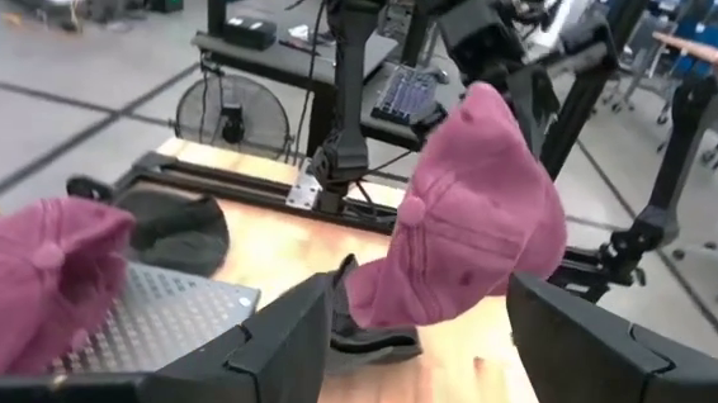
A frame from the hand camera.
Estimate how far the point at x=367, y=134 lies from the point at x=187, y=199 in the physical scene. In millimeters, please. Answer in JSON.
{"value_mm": 533}
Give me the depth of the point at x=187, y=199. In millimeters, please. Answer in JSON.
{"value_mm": 720}
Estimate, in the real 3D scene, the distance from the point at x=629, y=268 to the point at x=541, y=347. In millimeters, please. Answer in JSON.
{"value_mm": 903}
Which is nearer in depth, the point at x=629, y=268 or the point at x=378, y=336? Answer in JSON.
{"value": "point at x=378, y=336"}
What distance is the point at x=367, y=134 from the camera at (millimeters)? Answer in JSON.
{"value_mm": 1111}
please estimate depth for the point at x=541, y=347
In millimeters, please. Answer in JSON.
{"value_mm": 85}
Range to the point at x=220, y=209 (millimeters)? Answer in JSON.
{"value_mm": 708}
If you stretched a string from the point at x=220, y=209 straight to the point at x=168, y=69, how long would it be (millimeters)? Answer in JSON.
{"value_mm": 3152}
